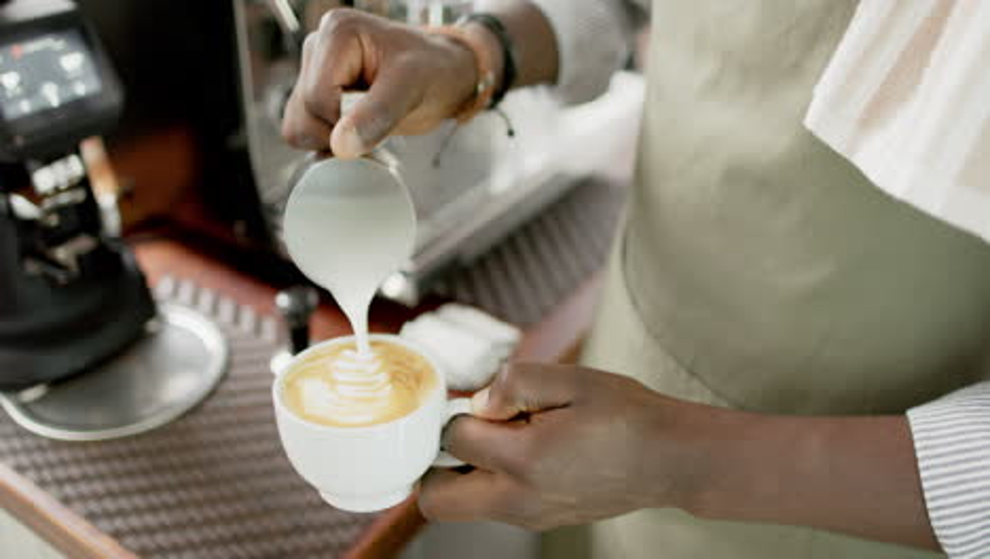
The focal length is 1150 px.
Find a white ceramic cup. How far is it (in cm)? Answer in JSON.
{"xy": [369, 447], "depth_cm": 65.1}
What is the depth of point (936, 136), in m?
0.603
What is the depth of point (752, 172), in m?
0.735
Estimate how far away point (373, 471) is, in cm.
66.2
